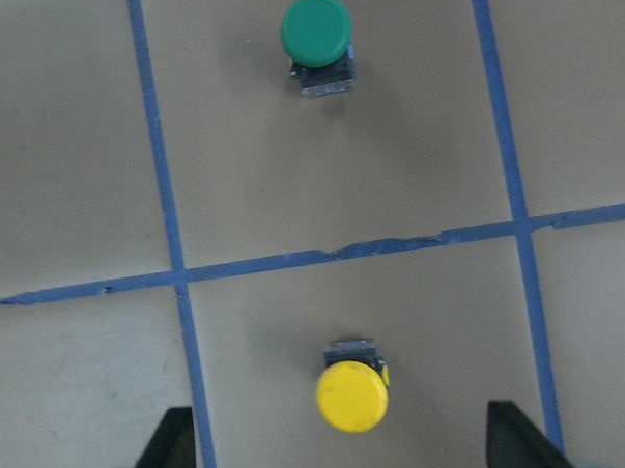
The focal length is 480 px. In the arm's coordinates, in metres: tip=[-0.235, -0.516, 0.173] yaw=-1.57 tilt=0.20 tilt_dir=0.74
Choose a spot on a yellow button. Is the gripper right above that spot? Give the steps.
Yellow button: at (351, 393)
Where the gripper would land: (355, 334)
Error right in the picture ≈ 0.001 m
Error up in the picture ≈ -0.019 m
Picture right, in the arm's axes = (cos(yaw), sin(yaw)) = (cos(-1.57), sin(-1.57)) = (0.001, -1.000)
Picture up, in the arm's axes = (-sin(yaw), cos(yaw)) = (1.000, 0.001)
Move = error right × picture right + error up × picture up = 0.001 × (0.001, -1.000) + (-0.019) × (1.000, 0.001) = (-0.019, -0.001) m
New position = tip + move = (-0.235, -0.516) + (-0.019, -0.001) = (-0.254, -0.517) m
Distance to move = √((-0.019)² + (-0.001)²) = 0.019 m
Lined up (within 0.02 m)? 0.019 < 0.02, so yes
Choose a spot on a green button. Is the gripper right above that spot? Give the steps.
Green button: at (316, 31)
Where the gripper would land: (355, 334)
Error right in the picture ≈ -0.012 m
Error up in the picture ≈ 0.171 m
Picture right, in the arm's axes = (cos(yaw), sin(yaw)) = (cos(-1.57), sin(-1.57)) = (0.001, -1.000)
Picture up, in the arm's axes = (-sin(yaw), cos(yaw)) = (1.000, 0.001)
Move = error right × picture right + error up × picture up = -0.012 × (0.001, -1.000) + 0.171 × (1.000, 0.001) = (0.171, 0.012) m
New position = tip + move = (-0.235, -0.516) + (0.171, 0.012) = (-0.064, -0.504) m
Distance to move = √(0.171² + 0.012²) = 0.171 m
Lined up (within 0.02 m)? 0.171 ≥ 0.02, so no
